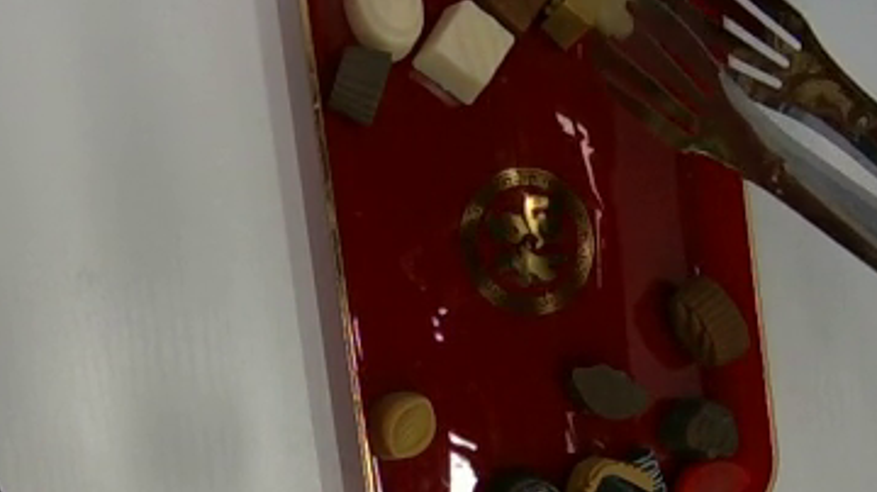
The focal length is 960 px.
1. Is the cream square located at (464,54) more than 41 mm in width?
Nope
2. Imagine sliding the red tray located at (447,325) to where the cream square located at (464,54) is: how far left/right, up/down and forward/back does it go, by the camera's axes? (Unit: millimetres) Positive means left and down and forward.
-4, -93, -16
